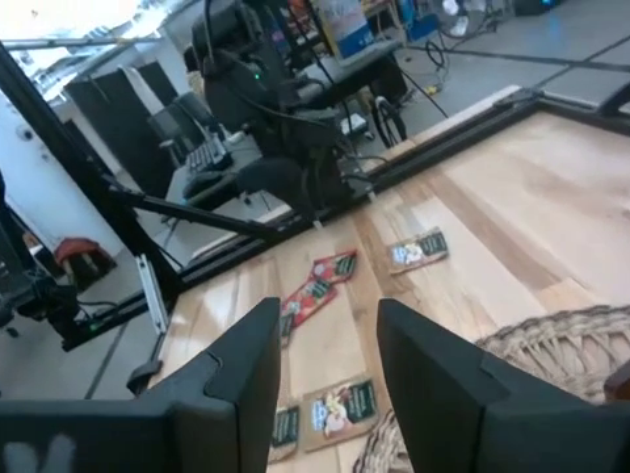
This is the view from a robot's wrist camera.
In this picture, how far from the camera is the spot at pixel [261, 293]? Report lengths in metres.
Around 0.663 m.
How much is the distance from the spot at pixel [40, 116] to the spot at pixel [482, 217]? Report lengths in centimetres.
Close to 67.3 cm.
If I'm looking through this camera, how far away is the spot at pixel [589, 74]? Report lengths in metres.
Looks like 2.921 m.
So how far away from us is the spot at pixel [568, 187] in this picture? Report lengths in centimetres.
Looks like 52.6 cm.
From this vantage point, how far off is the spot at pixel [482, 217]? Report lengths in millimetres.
Roughly 556 mm from the viewpoint.
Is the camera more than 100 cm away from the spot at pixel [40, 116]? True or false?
false
